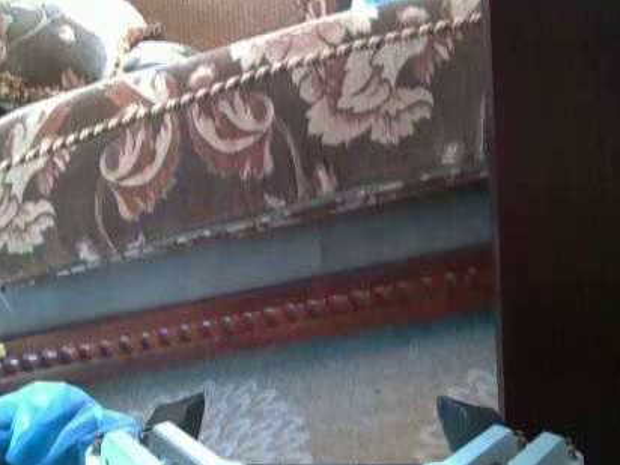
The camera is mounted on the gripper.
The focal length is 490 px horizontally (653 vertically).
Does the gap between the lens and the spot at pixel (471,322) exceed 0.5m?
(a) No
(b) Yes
b

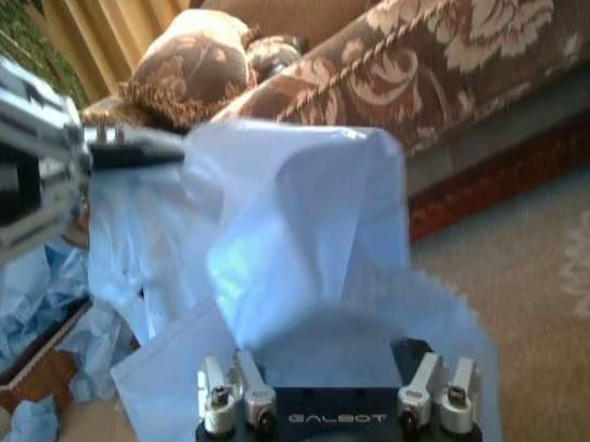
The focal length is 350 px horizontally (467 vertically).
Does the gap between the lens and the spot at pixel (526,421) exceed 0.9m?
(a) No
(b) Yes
a

